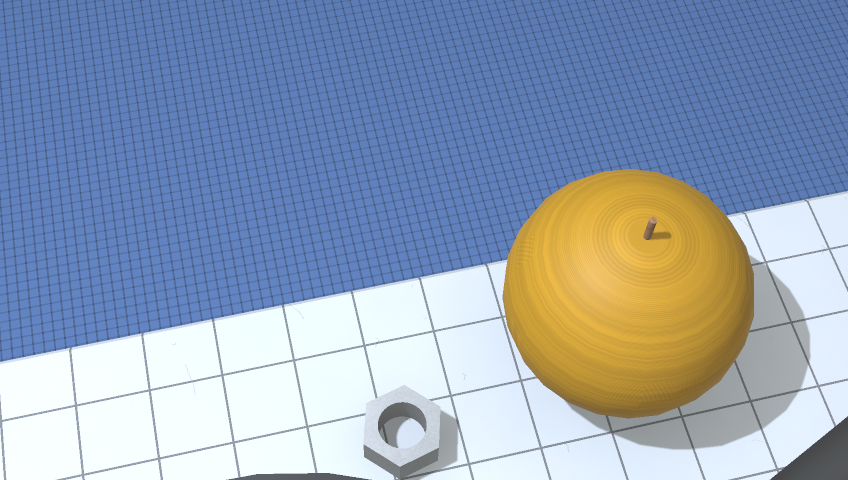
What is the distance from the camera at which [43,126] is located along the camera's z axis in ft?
4.610

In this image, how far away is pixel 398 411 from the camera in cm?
42.6

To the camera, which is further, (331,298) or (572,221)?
(331,298)

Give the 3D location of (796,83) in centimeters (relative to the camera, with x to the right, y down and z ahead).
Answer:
(44.6, -18.7, 145.5)

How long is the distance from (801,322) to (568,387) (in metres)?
0.112

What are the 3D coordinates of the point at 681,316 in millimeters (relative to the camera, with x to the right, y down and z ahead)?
(79, 24, 374)

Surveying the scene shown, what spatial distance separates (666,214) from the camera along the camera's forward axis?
38.5cm

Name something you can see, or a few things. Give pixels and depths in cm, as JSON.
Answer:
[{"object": "nut", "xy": [401, 407], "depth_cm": 42.3}]

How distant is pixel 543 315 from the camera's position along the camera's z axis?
38.6 cm

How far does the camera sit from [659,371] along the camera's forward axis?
0.379 metres

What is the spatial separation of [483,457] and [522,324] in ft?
0.187

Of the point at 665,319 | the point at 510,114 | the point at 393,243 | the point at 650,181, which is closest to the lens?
the point at 665,319

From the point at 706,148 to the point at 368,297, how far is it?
1.023 meters

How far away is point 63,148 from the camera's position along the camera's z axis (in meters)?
1.391

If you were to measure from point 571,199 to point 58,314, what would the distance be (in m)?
0.997

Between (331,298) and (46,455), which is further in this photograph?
(331,298)

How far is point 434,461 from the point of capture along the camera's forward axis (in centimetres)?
42.2

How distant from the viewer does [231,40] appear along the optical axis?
147.2cm
